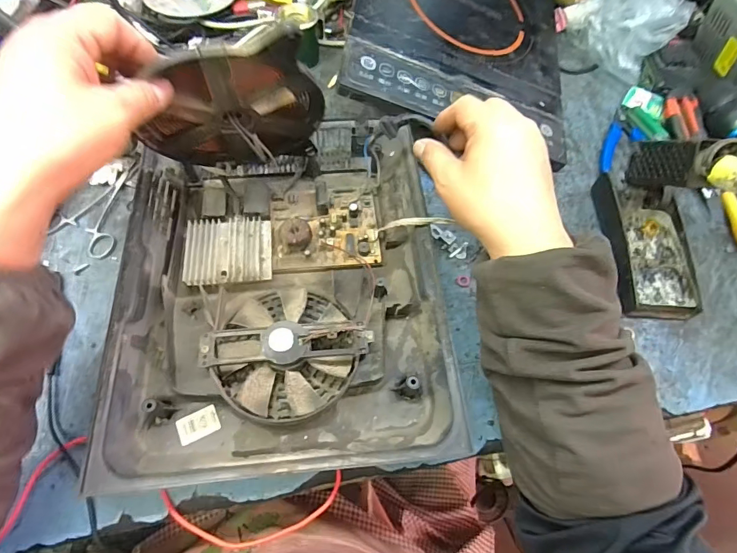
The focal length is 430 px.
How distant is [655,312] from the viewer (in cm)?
42.5

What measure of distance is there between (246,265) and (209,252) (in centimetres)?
3.9

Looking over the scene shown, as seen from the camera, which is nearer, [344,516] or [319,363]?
[319,363]

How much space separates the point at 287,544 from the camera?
0.358 metres

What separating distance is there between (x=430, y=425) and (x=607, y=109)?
0.491 metres

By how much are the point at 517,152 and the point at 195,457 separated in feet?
1.091

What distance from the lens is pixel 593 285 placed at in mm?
298

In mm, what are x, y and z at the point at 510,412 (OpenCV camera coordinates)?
(107, 102, 325)

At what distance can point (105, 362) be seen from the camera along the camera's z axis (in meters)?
0.334

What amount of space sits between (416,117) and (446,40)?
181 mm

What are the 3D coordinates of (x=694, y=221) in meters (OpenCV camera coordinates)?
(0.369, -0.063, 0.485)

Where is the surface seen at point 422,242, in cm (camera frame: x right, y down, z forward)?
(5.1, -3.2, 40.1)

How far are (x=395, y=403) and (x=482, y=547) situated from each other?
0.301m

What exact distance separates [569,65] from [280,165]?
452 mm

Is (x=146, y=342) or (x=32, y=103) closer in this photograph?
(x=32, y=103)

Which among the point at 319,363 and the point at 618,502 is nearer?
the point at 618,502

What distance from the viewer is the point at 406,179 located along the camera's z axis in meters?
0.447

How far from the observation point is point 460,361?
0.399 m

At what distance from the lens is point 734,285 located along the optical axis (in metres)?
0.452

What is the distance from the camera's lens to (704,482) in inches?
49.32

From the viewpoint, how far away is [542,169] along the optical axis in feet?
1.069

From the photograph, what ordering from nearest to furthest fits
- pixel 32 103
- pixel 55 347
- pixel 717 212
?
pixel 32 103 < pixel 55 347 < pixel 717 212

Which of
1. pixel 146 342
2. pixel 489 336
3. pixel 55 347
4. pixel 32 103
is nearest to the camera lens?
pixel 32 103
